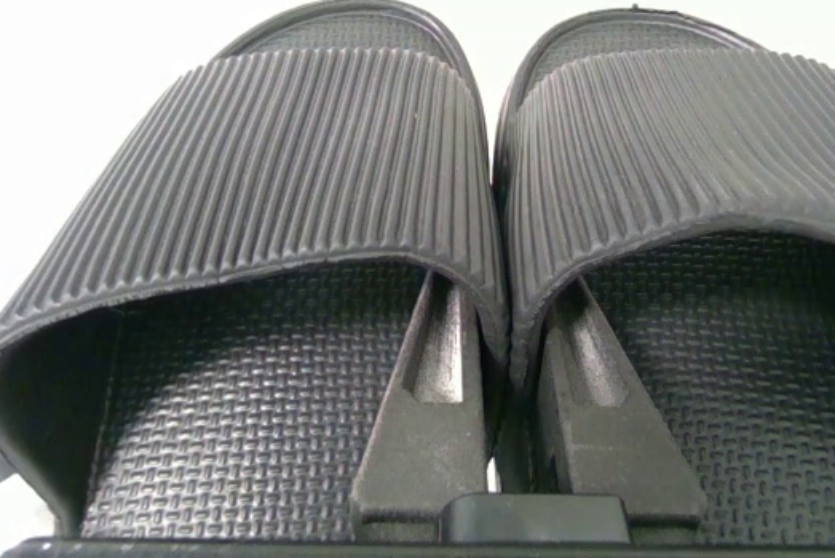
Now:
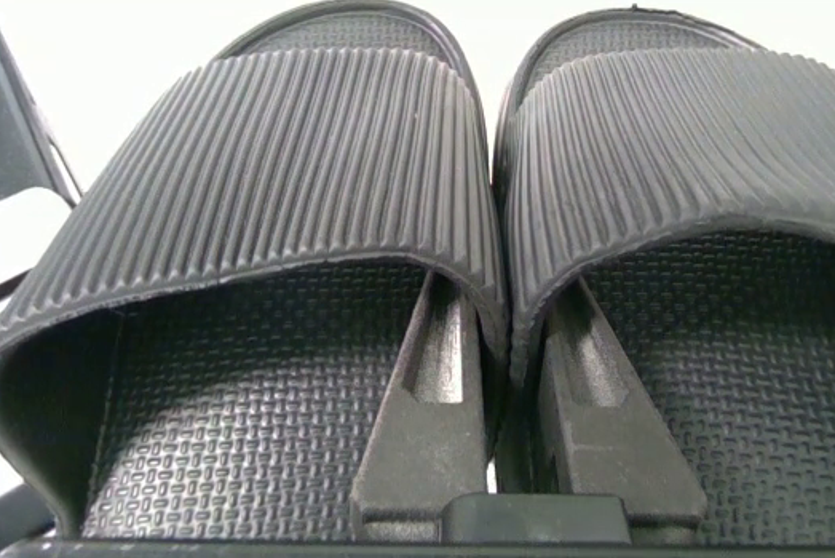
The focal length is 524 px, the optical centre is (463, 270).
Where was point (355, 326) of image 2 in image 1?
moved
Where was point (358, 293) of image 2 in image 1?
on the gripper
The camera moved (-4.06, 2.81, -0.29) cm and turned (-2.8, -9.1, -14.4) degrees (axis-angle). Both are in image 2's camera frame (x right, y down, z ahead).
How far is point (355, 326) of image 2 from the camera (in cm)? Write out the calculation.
Match in image 1: it moved, so can't triangulate
Depth ≈ 10.2 cm
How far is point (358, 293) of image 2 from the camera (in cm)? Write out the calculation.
Match in image 1: it moves with the camera, so can't triangulate
Depth ≈ 10.4 cm
